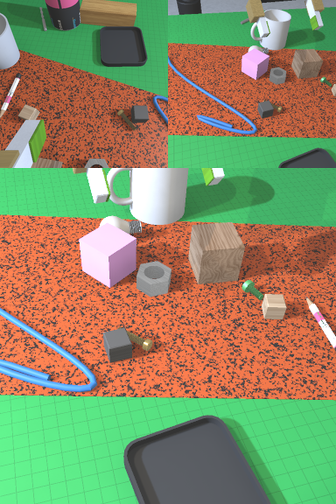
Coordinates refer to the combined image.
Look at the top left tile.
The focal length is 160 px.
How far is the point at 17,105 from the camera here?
0.30 metres

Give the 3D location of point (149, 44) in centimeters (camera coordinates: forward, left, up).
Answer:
(35.2, -15.4, 9.4)

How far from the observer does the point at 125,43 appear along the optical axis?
353 millimetres

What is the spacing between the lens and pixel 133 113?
0.853 feet

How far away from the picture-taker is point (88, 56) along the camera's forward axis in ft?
1.13

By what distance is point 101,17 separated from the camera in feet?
1.21

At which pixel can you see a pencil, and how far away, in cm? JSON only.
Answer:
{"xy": [9, 95], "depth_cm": 30.3}

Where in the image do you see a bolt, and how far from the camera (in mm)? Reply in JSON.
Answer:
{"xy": [126, 119], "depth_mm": 262}

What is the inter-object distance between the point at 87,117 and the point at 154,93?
13.8 cm

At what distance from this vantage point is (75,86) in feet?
1.02

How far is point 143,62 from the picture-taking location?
314 millimetres

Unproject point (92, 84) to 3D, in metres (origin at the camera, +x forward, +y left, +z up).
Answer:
(0.311, -0.017, -0.001)

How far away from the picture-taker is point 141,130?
260 millimetres
